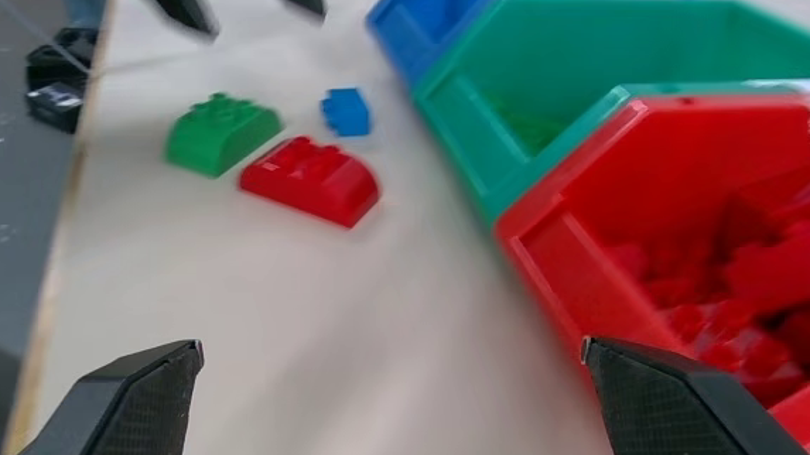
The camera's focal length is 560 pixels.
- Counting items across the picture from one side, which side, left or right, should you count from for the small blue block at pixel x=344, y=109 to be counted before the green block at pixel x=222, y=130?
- Right.
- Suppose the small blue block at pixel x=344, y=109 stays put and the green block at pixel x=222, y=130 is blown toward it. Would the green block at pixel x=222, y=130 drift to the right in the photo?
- Yes.
